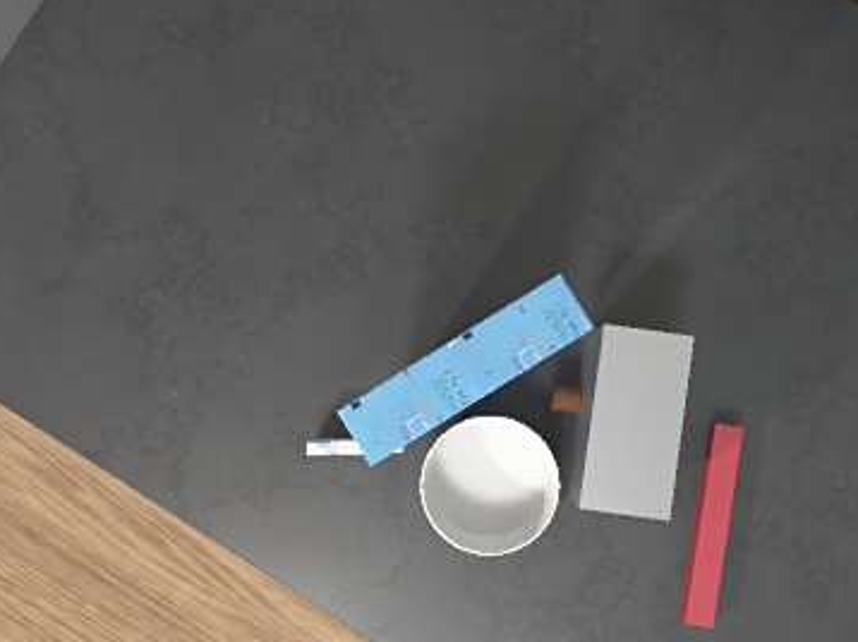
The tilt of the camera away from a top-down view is 7 degrees.
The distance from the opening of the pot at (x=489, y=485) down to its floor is 4cm.
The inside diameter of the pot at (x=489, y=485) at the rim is 10cm.
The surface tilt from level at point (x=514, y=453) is 0 degrees.
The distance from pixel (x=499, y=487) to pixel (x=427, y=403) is 26cm.
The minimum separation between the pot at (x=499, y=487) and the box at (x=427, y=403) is 1cm.
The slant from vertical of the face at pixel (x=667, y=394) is 90 degrees.
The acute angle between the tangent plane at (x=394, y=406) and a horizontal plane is 0 degrees.
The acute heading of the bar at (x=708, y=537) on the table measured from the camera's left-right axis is 81 degrees.
